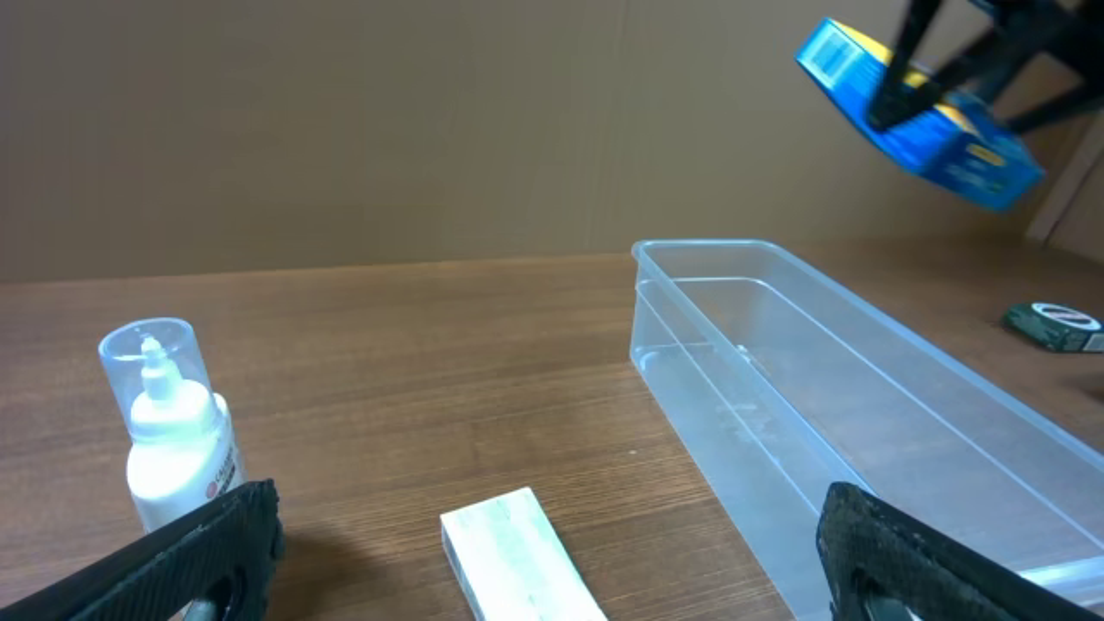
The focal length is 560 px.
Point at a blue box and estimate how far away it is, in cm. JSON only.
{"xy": [953, 145], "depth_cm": 25.3}
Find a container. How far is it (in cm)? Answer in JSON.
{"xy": [811, 397], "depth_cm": 42.9}
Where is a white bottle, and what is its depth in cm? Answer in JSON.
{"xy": [185, 459], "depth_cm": 20.9}
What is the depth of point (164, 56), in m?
0.448
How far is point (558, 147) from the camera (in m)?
0.588
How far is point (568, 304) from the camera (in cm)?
55.5
